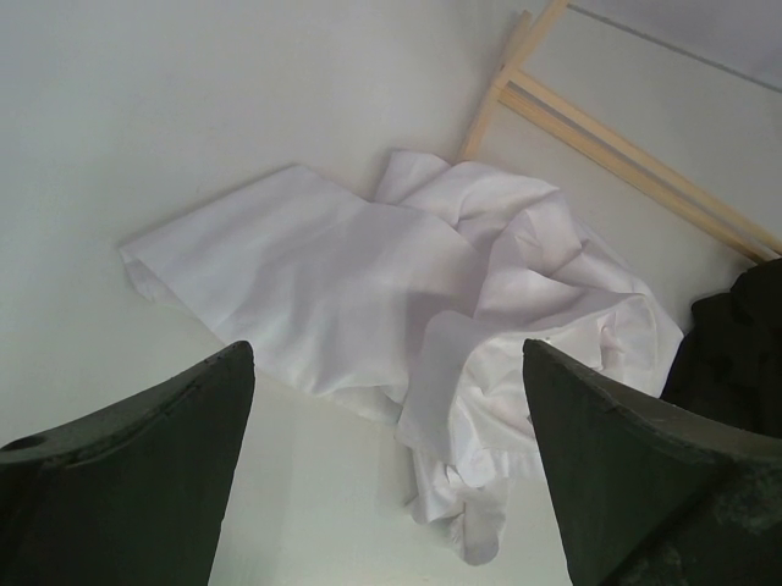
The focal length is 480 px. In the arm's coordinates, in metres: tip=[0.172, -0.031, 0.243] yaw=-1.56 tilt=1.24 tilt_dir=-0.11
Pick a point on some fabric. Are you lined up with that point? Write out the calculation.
Fabric: at (395, 305)
Where the gripper would land if lowered vertically: (291, 418)
Offset right in the picture ≈ 0.063 m
Offset up in the picture ≈ 0.076 m
Picture right, in the arm's axes = (cos(yaw), sin(yaw)) = (cos(-1.56), sin(-1.56)) = (0.011, -1.000)
Picture up, in the arm's axes = (-sin(yaw), cos(yaw)) = (1.000, 0.011)
Move = offset right · picture right + offset up · picture up = 0.063 · (0.011, -1.000) + 0.076 · (1.000, 0.011) = (0.077, -0.062) m
Target = tip + move = (0.172, -0.031) + (0.077, -0.062) = (0.249, -0.093) m
Length of the move = √(0.077² + (-0.062)²) = 0.099 m
Lined up (within 0.02 m)? 0.099 ≥ 0.02, so no
